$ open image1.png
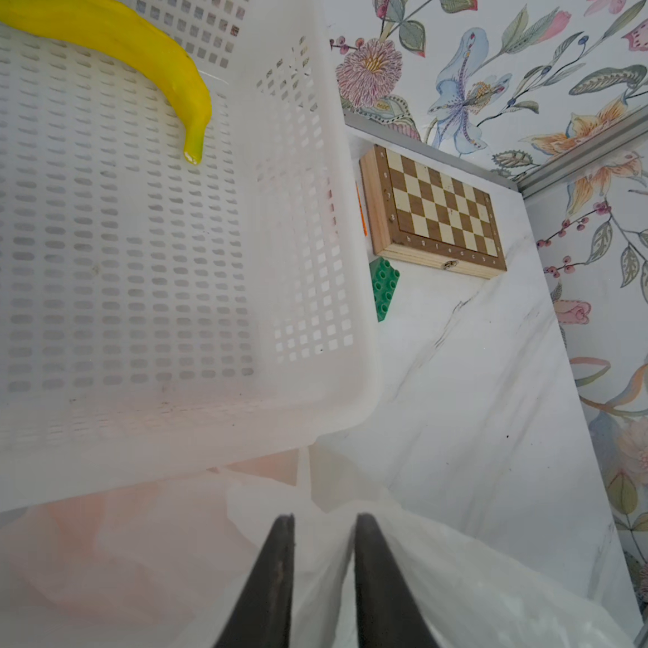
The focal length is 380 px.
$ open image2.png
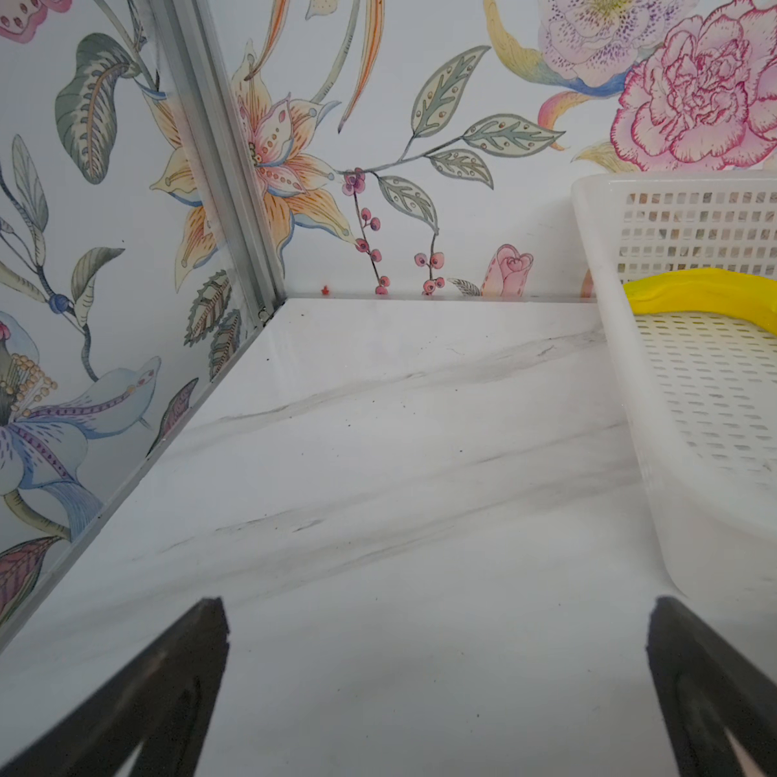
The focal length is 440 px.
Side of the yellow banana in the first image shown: left.
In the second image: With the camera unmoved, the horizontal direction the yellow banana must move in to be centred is left.
